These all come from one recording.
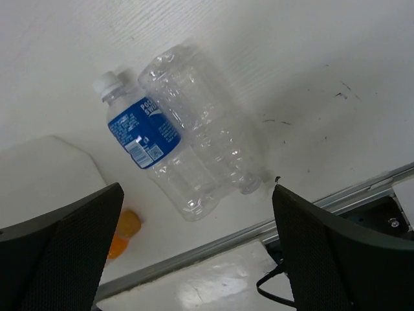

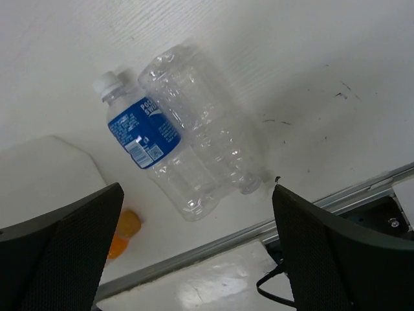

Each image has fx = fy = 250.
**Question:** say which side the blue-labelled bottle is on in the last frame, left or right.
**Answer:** left

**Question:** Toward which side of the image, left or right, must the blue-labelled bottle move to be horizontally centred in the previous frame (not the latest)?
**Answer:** right

